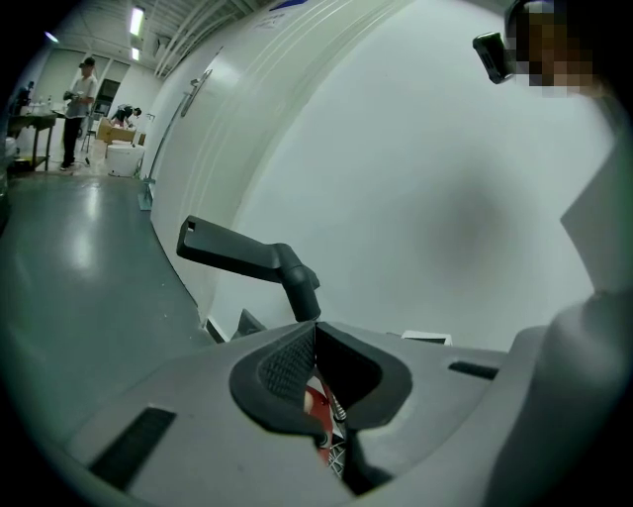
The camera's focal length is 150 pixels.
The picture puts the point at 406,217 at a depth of 10 inches.
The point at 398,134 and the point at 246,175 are 16 inches apart.
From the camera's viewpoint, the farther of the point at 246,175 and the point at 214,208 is the point at 214,208.
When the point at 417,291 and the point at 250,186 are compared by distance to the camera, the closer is the point at 417,291.
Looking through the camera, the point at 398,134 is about 10 inches away.
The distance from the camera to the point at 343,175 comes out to 12 inches.
